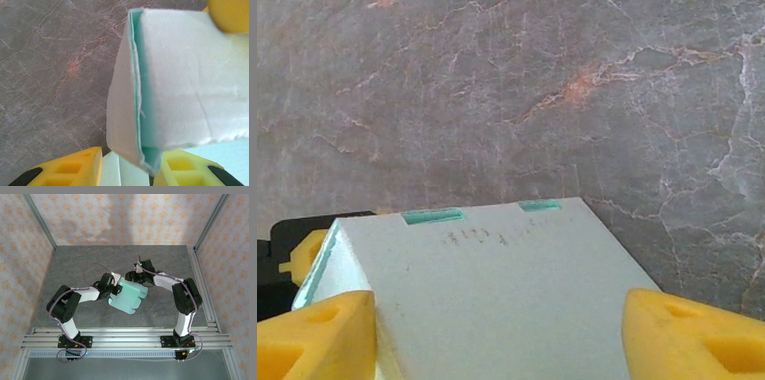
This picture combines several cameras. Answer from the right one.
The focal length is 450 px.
How much does the wrist need to advance for the fingertips to be even with the paper box near <497, 306>? (Unit: centimeters) Roughly is fine. Tell me briefly.
Looks like 1 centimetre.
